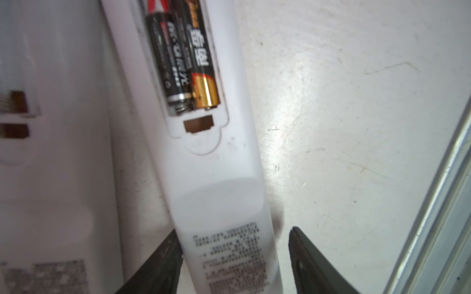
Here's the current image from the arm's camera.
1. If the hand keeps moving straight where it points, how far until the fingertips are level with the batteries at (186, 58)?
1.0 centimetres
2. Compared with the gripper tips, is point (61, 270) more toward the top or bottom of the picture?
bottom
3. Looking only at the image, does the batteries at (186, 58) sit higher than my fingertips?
yes
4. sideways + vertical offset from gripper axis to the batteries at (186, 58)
left: 1.9 centimetres, then up: 8.7 centimetres
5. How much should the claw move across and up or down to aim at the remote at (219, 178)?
left: 0.7 centimetres, then up: 4.2 centimetres
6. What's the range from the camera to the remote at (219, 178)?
7.4 centimetres
